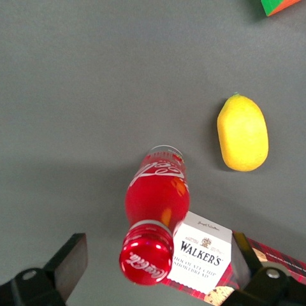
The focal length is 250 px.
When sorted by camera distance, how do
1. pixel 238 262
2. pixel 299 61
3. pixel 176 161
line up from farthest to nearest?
pixel 299 61 > pixel 176 161 > pixel 238 262

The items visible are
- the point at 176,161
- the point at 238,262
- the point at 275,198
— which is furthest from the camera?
the point at 275,198

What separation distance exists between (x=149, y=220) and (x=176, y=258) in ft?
0.545

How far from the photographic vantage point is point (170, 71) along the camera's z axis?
0.917ft

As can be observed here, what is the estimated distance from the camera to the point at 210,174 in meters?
0.300

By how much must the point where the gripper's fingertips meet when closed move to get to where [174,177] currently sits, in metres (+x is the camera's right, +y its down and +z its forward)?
(0.015, -0.034, 0.036)

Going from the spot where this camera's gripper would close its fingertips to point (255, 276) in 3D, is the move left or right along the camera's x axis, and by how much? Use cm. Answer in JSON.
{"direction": "right", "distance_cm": 3.7}

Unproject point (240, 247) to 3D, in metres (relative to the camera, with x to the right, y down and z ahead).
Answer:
(0.042, 0.045, 0.114)

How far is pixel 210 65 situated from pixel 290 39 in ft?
0.307

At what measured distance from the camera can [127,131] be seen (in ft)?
0.974

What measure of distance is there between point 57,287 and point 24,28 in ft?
0.918

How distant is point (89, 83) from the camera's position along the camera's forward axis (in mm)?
289

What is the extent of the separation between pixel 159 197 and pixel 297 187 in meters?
0.220

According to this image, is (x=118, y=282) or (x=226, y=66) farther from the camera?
(x=118, y=282)

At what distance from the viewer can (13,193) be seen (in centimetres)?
32.4

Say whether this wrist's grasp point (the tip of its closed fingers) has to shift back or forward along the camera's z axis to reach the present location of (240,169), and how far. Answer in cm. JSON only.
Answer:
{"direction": "forward", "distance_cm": 10.7}

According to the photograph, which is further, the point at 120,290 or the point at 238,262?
the point at 120,290

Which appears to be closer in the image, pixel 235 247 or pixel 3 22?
pixel 235 247

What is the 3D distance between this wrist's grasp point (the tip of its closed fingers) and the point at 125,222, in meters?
0.174

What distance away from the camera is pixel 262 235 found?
0.312 meters

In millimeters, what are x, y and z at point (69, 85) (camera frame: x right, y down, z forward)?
(-95, -78, 291)

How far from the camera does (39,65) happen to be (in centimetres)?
28.9

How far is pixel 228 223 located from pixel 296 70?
8.03 inches

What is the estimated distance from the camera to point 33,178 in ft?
1.042

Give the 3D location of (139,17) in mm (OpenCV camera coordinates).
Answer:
(-15, -149, 270)

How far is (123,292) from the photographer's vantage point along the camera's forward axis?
0.344 m

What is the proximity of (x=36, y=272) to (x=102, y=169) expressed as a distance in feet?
0.673
